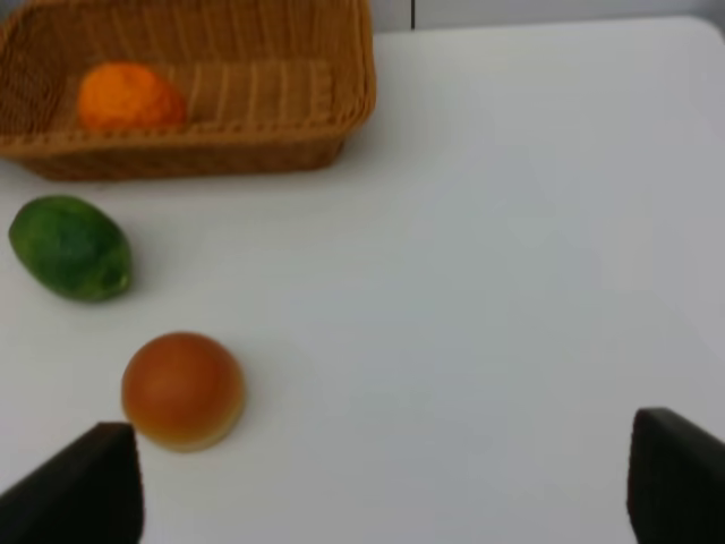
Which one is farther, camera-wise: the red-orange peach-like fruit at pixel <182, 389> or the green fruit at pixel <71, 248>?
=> The green fruit
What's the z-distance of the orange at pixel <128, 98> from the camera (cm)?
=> 47 cm
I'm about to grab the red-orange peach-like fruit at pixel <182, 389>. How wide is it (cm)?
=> 7 cm
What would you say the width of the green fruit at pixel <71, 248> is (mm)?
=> 57 mm
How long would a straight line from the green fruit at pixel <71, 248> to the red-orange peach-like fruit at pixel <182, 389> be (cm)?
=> 13 cm
